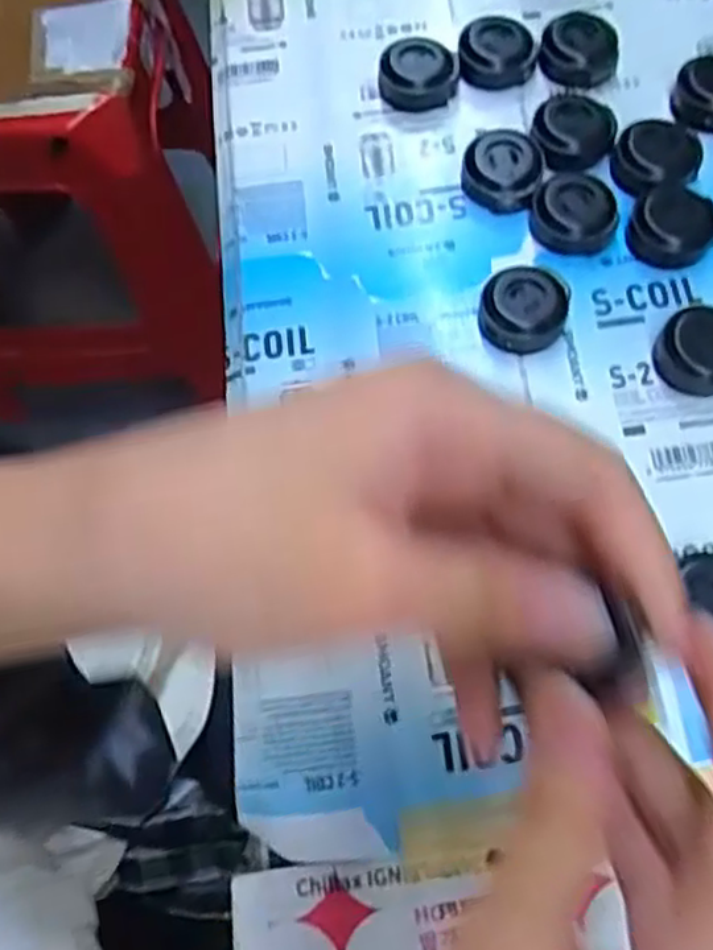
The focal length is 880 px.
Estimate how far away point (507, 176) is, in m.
0.316
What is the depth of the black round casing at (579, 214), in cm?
31.5
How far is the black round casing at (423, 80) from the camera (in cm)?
34.6
